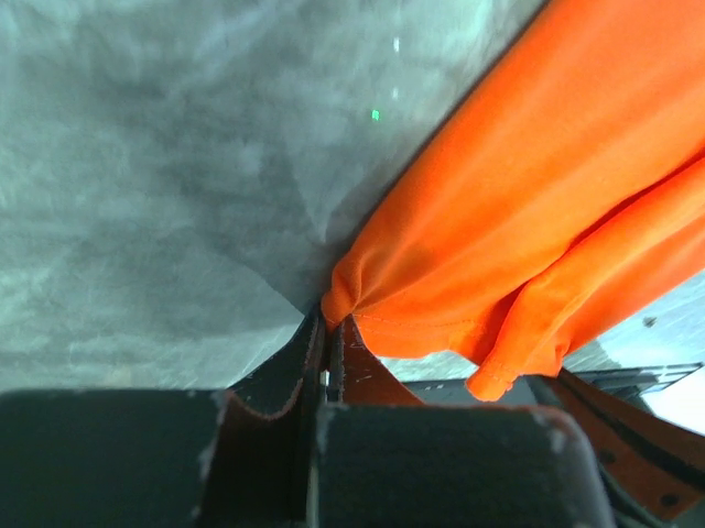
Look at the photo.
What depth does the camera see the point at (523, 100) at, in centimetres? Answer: Roughly 10.1 centimetres.
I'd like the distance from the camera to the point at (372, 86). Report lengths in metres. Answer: Roughly 0.090 metres.
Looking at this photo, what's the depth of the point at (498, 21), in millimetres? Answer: Roughly 89 millimetres.
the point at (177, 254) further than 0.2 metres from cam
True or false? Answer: False.
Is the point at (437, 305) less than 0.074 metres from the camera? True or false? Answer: False.
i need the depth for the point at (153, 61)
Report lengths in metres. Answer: Roughly 0.072 metres.
